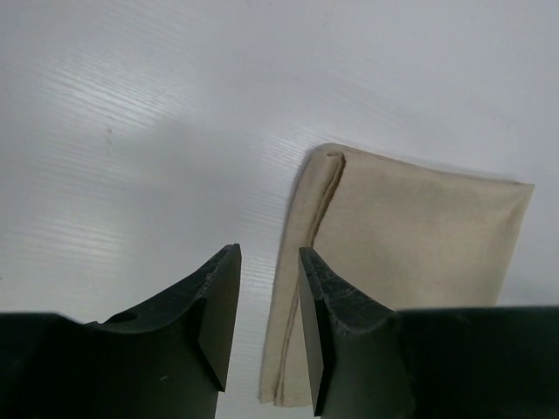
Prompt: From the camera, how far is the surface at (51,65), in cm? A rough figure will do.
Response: Roughly 21 cm from the viewpoint.

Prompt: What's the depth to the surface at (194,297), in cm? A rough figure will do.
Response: Approximately 9 cm.

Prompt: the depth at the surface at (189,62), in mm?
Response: Around 237 mm.

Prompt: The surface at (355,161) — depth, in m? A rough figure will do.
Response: 0.29 m.

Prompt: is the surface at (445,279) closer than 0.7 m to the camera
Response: Yes

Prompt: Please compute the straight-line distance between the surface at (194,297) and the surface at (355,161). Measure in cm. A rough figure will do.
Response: ~23 cm

